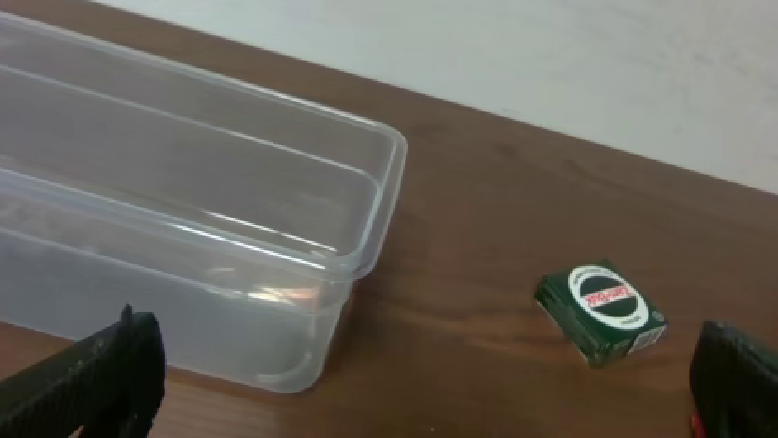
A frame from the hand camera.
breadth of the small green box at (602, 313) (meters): 0.062
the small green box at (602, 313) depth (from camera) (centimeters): 34.0
